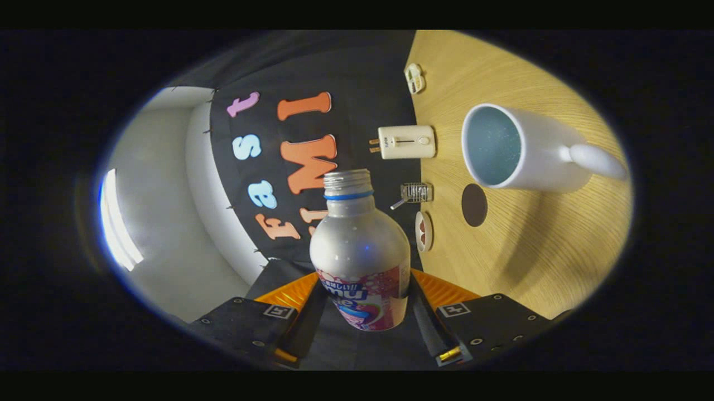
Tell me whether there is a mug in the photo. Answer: Yes, there is a white mug on the wooden table.
Need depth of the dark round coaster at <474, 204> from the camera. [cm] Return JSON. Answer: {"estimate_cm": 31}
Do you think the point at <424, 230> or the cream toaster at <406, 141> is closer to the camera? Return JSON. Answer: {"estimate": "cream toaster"}
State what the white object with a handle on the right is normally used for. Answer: Holding drinks.
What is the true 3D distance from the dark round coaster at <474, 204> to the cream toaster at <406, 141> (cm)? Return JSON. Answer: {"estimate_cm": 29}
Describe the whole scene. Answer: Seen sideways through a fisheye lens, a gripper with orange and black fingers holds an open silver bottle with a pinkish-red label. On a light wooden table are a white mug, a dark round disc, a cream toaster and a few other small items. Behind the table, colorful letters are fixed to a black backdrop.
